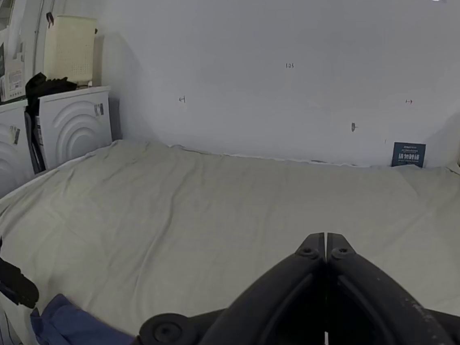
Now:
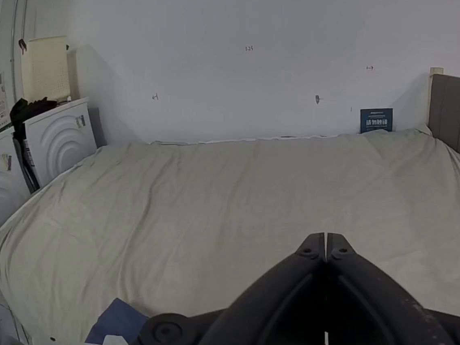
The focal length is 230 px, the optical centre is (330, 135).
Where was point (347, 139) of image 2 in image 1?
[380, 171]
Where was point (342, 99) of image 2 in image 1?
[377, 129]
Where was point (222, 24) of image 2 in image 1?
[264, 36]
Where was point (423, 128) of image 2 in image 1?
[454, 167]
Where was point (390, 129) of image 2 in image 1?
[421, 165]
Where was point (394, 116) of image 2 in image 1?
[426, 152]
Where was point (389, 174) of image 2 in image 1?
[428, 214]
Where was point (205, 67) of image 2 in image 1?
[240, 77]
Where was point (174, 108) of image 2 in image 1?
[201, 114]
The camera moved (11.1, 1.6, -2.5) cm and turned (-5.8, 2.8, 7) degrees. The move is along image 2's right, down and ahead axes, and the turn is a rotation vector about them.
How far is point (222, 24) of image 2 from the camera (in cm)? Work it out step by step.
Same point in image 1: (264, 36)
Lens distortion: too large to triangulate
Depth by eye ≈ 102.7 cm
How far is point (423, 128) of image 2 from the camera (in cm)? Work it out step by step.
Same point in image 1: (454, 167)
Lens distortion: too large to triangulate
Depth by eye ≈ 113.1 cm
